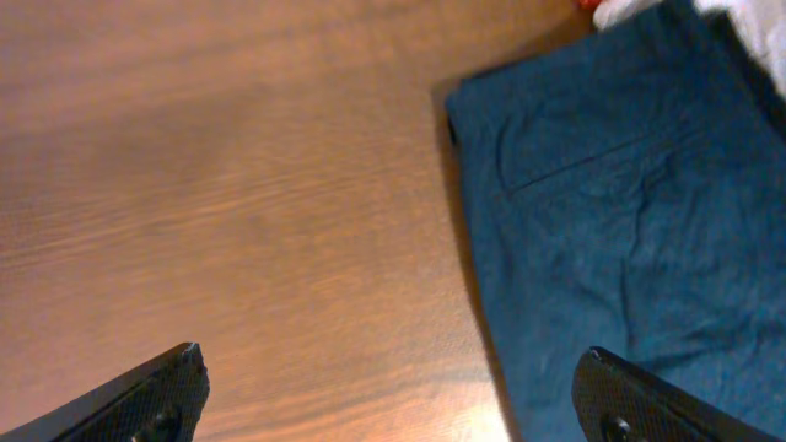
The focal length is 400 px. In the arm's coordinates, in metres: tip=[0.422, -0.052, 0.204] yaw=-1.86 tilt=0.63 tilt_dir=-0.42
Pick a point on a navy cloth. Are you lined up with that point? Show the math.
Navy cloth: at (623, 147)
Going straight down, the gripper lands at: (363, 320)
Gap right in the picture ≈ 0.197 m
Gap up in the picture ≈ 0.132 m
Picture right, in the arm's axes = (cos(yaw), sin(yaw)) = (cos(-1.86), sin(-1.86)) = (-0.285, -0.958)
Picture up, in the arm's axes = (-sin(yaw), cos(yaw)) = (0.958, -0.285)
Move = gap right × picture right + gap up × picture up = 0.197 × (-0.285, -0.958) + 0.132 × (0.958, -0.285) = (0.070, -0.226) m
Goal = tip + move = (0.422, -0.052) + (0.070, -0.226) = (0.492, -0.278) m
Length of the move = √(0.070² + (-0.226)²) = 0.237 m
Lined up (within 0.02 m)? 0.237 ≥ 0.02, so no
